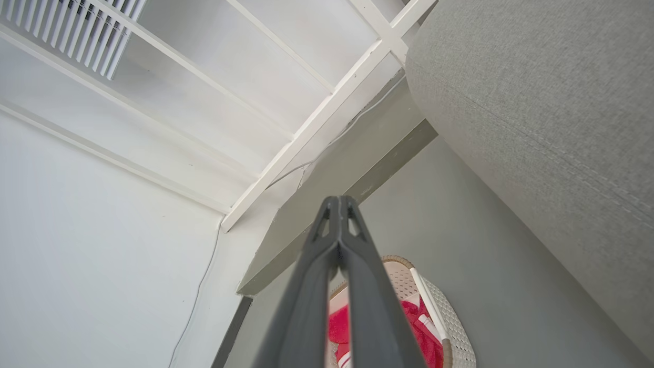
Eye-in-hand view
<question>Find the distance between the spot at (202, 40) and the camera. (Unit: cm)</question>
<answer>83.1 centimetres.</answer>
<question>How far is the spot at (222, 155) to the spot at (574, 53)? (Unit: cm)</question>
<answer>82.9 centimetres.</answer>
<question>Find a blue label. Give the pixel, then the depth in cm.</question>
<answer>I can't tell, because I don't see any blue label.</answer>
<question>Quick one: how much further out is the spot at (82, 303) than the laundry basket at (456, 341)? (Unit: cm)</question>
<answer>39.2 centimetres.</answer>
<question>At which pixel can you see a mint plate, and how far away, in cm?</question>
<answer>No mint plate in view, so I can't say.</answer>
